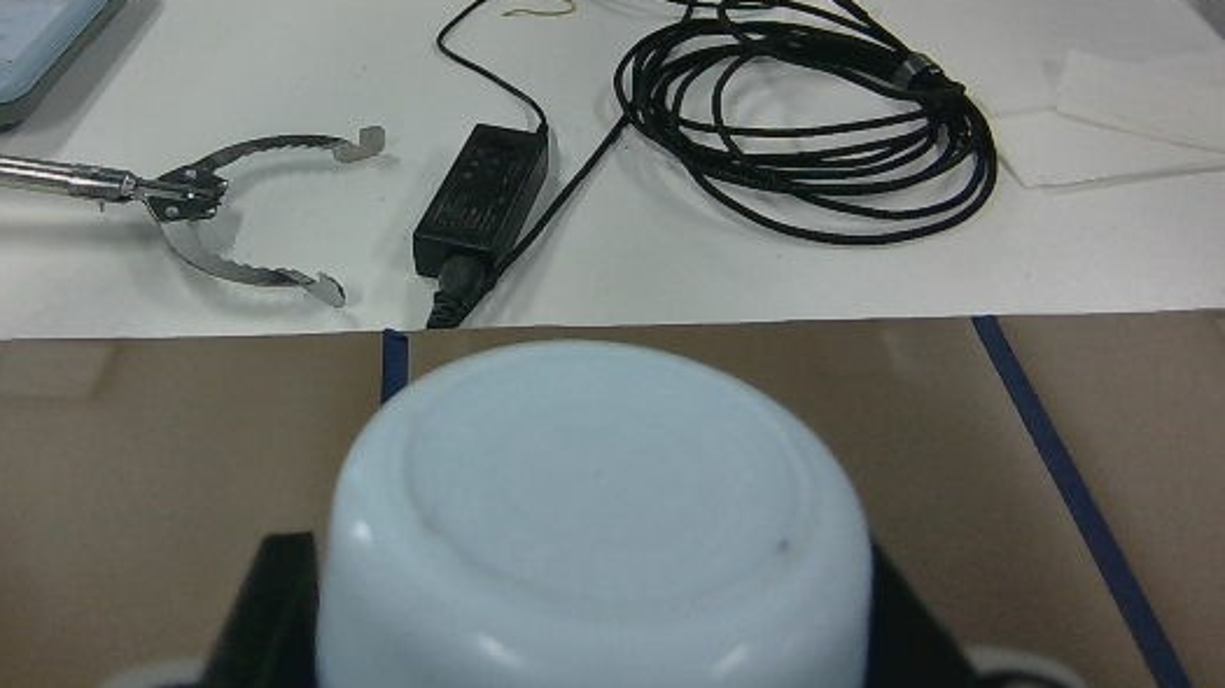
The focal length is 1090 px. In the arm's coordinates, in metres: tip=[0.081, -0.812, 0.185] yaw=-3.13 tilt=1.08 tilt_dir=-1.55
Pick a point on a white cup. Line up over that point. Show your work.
White cup: at (596, 549)
Going straight down, the gripper lands at: (562, 579)
Offset right in the picture ≈ 0.002 m
Offset up in the picture ≈ -0.028 m, after correcting for the viewing angle (in raw pixels, the point is above the landing spot)
Picture right, in the arm's axes = (cos(yaw), sin(yaw)) = (cos(-3.13), sin(-3.13)) = (-1.000, -0.012)
Picture up, in the arm's axes = (-sin(yaw), cos(yaw)) = (0.012, -1.000)
Move = offset right × picture right + offset up × picture up = 0.002 × (-1.000, -0.012) + (-0.028) × (0.012, -1.000) = (-0.002, 0.028) m
Goal = tip + move = (0.081, -0.812) + (-0.002, 0.028) = (0.079, -0.784) m
Distance to move = √((-0.002)² + 0.028²) = 0.028 m
Lined up to begin with (within 0.02 m)? 0.028 ≥ 0.02, so no
